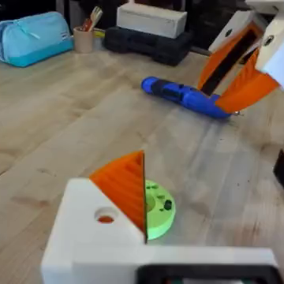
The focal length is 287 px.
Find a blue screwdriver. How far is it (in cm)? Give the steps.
Position in the image: (185, 96)
Edge pixels: (183, 107), (191, 86)
Span in pixels = √((191 - 183)² + (107 - 86)²) = 22 px
Physical span ≈ 4.7 cm
Depth = focal length × physical span / span in pixels = 287 × 4.7 / 22 = 61.3 cm
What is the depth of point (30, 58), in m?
0.73
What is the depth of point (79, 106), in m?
0.59
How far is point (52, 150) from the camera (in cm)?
46.6
